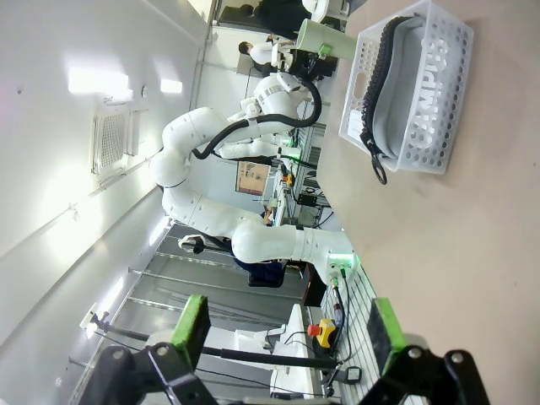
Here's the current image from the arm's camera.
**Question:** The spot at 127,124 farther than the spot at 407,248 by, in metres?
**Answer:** 2.74 metres

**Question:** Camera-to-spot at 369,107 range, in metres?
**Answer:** 0.35 metres

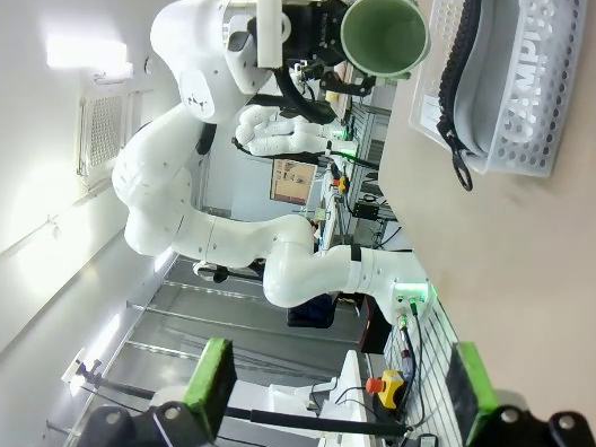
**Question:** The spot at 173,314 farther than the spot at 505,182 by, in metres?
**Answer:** 3.18 metres

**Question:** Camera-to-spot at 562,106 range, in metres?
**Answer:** 0.32 metres

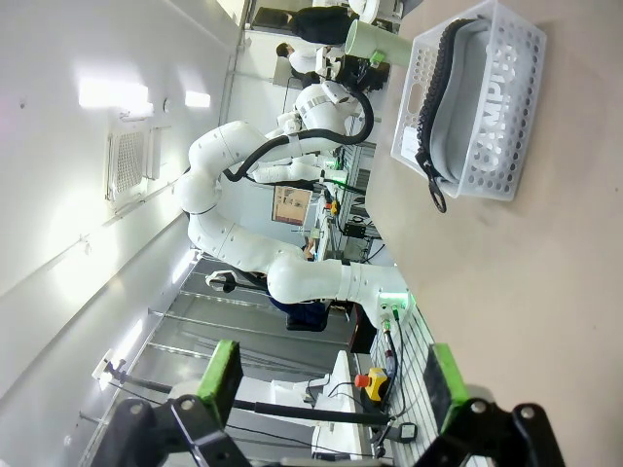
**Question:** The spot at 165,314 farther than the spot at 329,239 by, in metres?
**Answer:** 1.69 metres

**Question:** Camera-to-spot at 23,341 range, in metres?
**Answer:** 1.80 metres

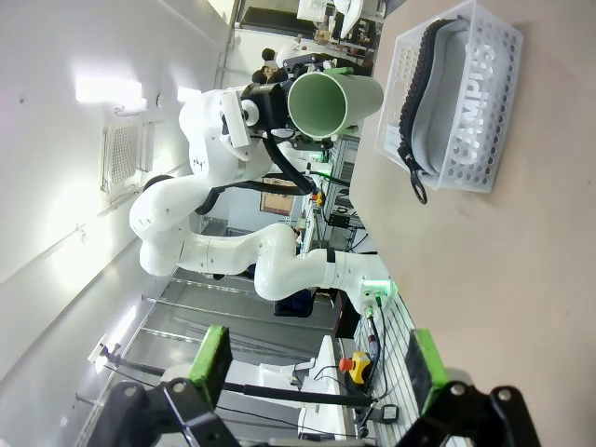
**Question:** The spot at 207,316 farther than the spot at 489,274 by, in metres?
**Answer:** 3.19 metres

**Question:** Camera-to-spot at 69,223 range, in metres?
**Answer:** 2.31 metres

